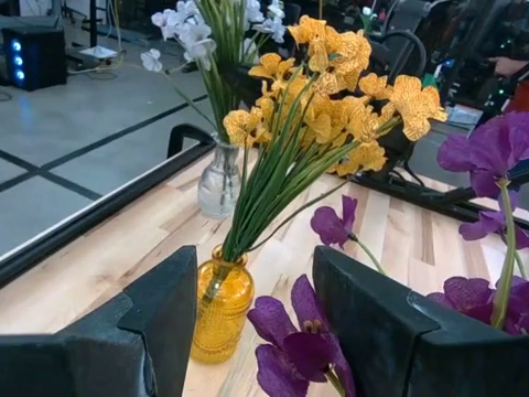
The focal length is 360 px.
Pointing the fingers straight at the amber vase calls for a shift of 11 millimetres left and 158 millimetres down.
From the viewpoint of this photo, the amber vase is 339 millimetres away.
